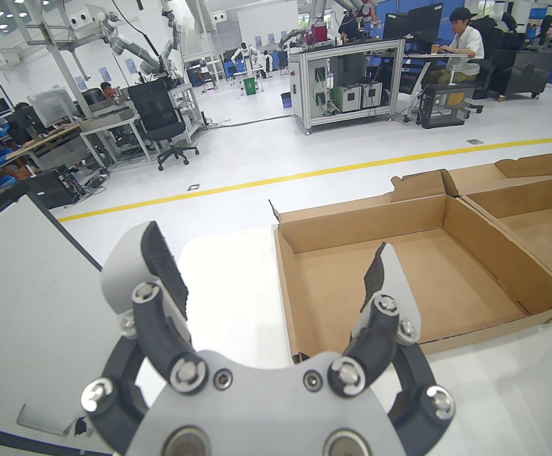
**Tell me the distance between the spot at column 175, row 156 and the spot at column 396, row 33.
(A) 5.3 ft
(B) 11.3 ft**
(B)

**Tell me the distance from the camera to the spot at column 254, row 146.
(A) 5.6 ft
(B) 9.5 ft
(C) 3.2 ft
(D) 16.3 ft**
(B)

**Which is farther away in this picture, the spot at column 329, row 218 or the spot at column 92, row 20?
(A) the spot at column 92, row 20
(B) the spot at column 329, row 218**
(A)

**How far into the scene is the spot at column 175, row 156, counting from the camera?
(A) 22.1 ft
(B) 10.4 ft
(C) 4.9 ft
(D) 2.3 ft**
(B)

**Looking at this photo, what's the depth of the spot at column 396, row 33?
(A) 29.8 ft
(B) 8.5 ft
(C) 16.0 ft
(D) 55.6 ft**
(B)

